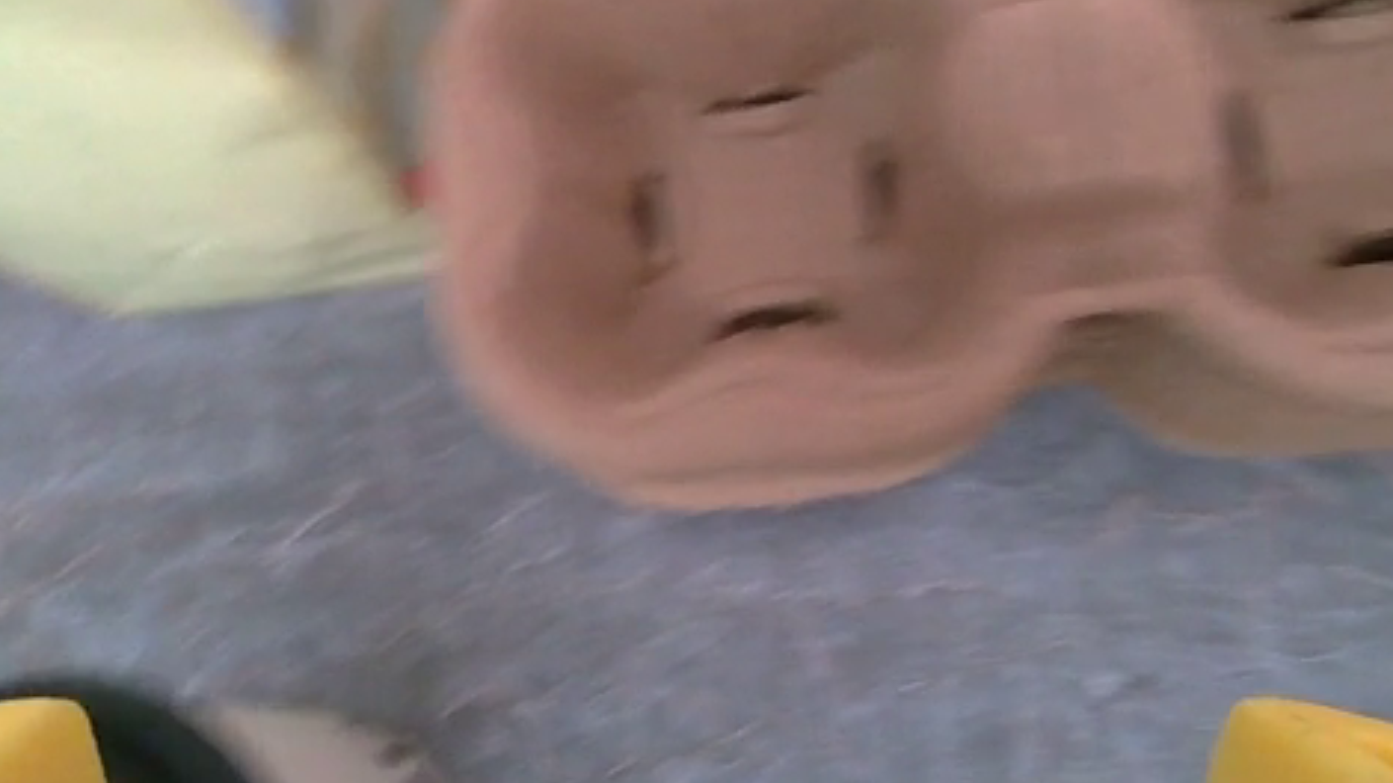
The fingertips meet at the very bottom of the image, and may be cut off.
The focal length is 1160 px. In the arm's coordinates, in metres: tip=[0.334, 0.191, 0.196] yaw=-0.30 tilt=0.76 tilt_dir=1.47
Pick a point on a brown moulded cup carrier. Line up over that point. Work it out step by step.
Brown moulded cup carrier: pixel (997, 209)
Going straight down, the gripper lands at: (799, 689)
Offset right in the image ≈ 0.040 m
Offset up in the image ≈ 0.073 m
Image right, in the arm's axes = (cos(yaw), sin(yaw)) = (cos(-0.30), sin(-0.30)) = (0.955, -0.296)
Image up, in the arm's axes = (-sin(yaw), cos(yaw)) = (0.296, 0.955)
Move = offset right × image right + offset up × image up = 0.040 × (0.955, -0.296) + 0.073 × (0.296, 0.955) = (0.060, 0.058) m
Target = tip + move = (0.334, 0.191) + (0.060, 0.058) = (0.394, 0.249) m
Length of the move = √(0.060² + 0.058²) = 0.083 m
Lined up already (within 0.02 m)? 0.083 ≥ 0.02, so no
